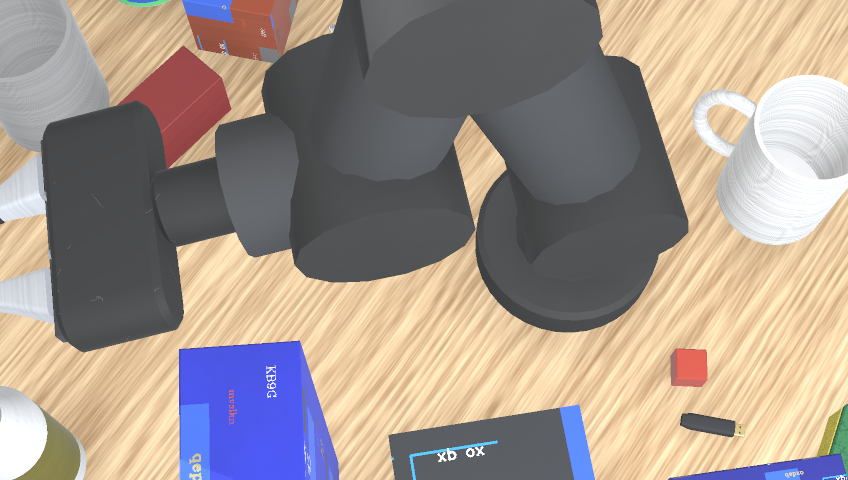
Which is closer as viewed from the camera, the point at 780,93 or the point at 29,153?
the point at 780,93

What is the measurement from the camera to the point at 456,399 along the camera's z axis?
81.4 cm

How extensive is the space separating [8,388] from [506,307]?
320 mm

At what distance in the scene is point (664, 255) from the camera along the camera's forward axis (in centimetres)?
85.1

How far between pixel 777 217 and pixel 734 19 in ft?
0.602

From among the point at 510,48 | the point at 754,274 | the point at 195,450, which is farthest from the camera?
the point at 754,274

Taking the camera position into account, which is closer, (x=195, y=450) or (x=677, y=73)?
(x=195, y=450)

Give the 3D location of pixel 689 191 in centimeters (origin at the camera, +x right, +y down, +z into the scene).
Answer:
(18.7, -3.4, 86.8)

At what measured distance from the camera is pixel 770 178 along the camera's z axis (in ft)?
2.544

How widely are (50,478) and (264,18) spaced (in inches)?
13.11

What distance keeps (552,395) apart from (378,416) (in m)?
0.115

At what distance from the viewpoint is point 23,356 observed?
0.823m

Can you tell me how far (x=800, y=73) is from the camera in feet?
2.962

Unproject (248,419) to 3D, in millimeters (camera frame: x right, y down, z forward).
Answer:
(-75, 77, 528)

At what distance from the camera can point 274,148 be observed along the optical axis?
0.614 m

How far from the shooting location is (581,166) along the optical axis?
2.072ft

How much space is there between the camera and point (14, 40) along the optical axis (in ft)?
2.847
